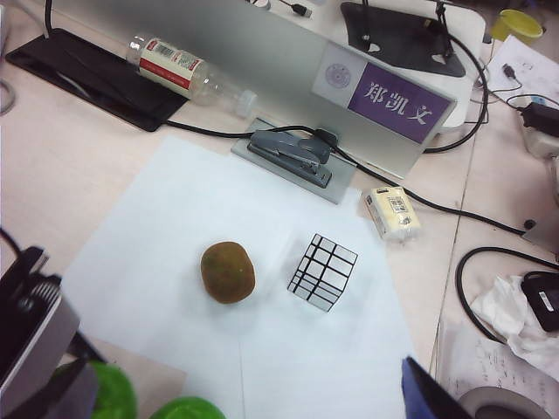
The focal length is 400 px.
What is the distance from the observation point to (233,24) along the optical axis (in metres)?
0.577

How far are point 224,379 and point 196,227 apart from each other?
0.191 meters

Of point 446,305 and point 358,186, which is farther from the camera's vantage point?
point 358,186

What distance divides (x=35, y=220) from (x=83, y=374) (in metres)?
0.467

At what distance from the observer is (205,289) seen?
1.502 ft

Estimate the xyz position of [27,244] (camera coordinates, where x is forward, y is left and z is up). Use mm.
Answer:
(458, 295, -42)

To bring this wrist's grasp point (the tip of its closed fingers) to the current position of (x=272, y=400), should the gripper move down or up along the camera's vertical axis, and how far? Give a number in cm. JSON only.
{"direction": "down", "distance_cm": 16.5}

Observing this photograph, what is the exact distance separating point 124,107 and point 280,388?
1.493 ft

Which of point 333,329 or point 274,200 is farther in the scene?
point 274,200

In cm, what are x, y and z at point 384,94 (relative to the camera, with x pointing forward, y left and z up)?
(54.6, -13.7, 15.6)

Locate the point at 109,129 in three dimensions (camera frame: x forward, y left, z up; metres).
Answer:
(0.580, 0.254, 0.114)

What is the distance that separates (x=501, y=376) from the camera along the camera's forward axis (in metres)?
0.489

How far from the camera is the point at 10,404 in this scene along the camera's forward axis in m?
0.174

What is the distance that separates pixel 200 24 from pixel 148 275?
15.03 inches

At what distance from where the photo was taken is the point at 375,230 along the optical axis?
0.580 meters

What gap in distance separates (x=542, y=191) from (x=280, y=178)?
48.1 centimetres

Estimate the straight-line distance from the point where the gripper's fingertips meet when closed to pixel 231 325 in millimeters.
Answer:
376

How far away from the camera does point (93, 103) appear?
59.9cm

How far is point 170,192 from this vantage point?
54.1cm

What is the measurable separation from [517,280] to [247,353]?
40.4cm

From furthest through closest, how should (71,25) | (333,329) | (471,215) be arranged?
1. (71,25)
2. (471,215)
3. (333,329)

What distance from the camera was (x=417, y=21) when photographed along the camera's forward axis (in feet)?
2.648

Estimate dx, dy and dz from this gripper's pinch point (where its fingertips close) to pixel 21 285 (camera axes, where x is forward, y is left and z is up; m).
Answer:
(0.170, 0.166, -0.014)

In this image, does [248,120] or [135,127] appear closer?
[135,127]

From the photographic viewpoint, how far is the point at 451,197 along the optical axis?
65.3 centimetres

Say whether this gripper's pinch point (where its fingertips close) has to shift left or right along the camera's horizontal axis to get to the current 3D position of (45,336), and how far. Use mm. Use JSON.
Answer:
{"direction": "left", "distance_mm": 108}

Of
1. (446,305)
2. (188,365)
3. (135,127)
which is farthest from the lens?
(135,127)
